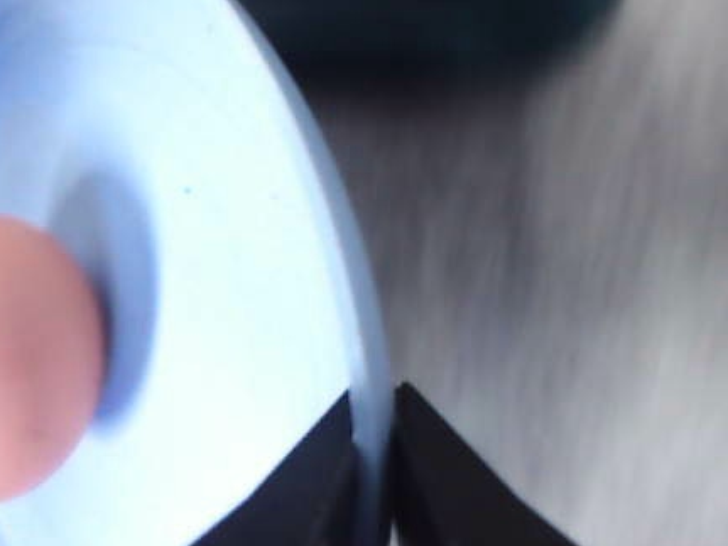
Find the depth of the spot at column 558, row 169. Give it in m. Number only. 0.162
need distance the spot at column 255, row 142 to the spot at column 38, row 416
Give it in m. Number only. 0.076
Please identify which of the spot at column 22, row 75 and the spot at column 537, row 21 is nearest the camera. spot at column 537, row 21
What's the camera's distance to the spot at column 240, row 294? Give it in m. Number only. 0.147
